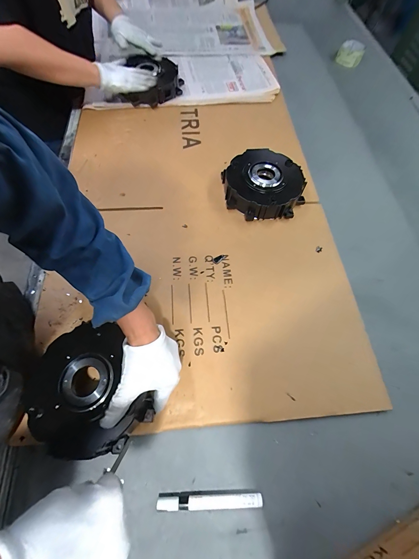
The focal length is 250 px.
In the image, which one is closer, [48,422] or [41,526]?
[41,526]

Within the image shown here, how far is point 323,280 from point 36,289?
55.0 centimetres

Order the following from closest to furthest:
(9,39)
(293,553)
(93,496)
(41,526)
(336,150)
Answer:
(41,526) < (93,496) < (293,553) < (9,39) < (336,150)

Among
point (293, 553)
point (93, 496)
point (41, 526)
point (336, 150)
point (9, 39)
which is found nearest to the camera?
point (41, 526)

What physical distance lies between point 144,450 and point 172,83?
83.8cm

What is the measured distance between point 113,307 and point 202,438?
9.67 inches

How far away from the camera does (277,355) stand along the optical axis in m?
0.433

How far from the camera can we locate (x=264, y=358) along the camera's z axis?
42.8 cm

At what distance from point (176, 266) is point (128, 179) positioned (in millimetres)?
258

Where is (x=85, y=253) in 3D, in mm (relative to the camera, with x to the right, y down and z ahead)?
(-150, -31, 303)

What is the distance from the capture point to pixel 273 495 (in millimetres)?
352

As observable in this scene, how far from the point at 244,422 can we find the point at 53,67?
0.812 meters

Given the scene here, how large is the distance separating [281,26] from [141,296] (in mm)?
1201

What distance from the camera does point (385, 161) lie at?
813 mm

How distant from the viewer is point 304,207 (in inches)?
22.49

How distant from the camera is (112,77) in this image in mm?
610

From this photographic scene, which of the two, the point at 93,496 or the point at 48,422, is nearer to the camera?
the point at 93,496

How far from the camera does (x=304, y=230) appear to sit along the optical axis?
0.540 m

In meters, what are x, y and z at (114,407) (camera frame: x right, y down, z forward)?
(-0.121, 0.164, 0.318)

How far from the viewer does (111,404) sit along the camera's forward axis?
1.049ft

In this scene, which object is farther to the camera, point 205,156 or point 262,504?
point 205,156

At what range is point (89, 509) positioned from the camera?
17.1 centimetres

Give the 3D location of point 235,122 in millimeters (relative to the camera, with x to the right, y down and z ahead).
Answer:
(74, -452, 720)
